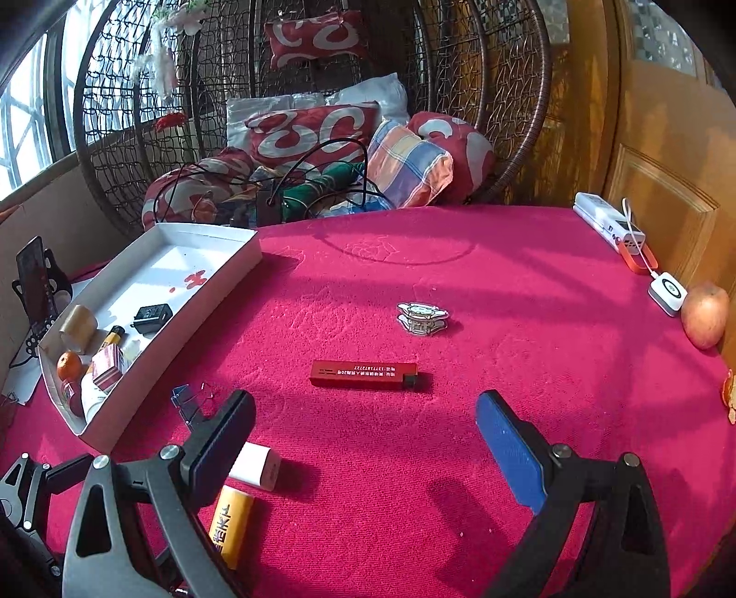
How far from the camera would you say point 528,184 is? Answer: It's about 0.586m away.
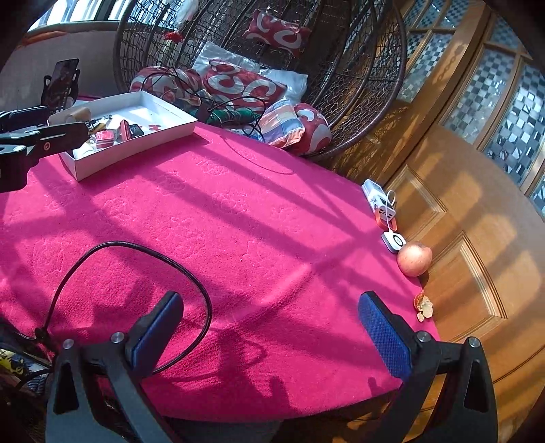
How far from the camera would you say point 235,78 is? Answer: It's about 0.740m away.
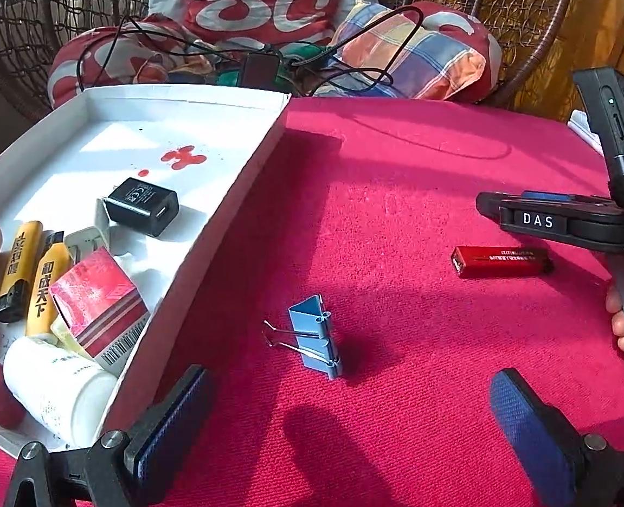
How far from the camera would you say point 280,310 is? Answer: It's about 0.167m away.
